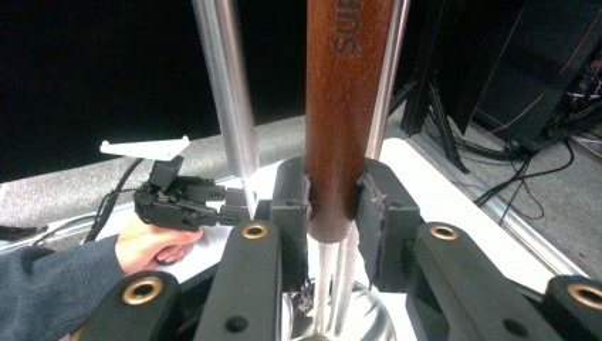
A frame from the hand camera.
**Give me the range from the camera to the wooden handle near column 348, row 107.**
7.6cm.

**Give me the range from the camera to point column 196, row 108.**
125.3cm.

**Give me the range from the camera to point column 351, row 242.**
21.6cm.

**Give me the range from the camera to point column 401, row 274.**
7.9cm.

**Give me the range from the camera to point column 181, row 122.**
126.7cm.

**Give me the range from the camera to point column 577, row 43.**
112.0cm.

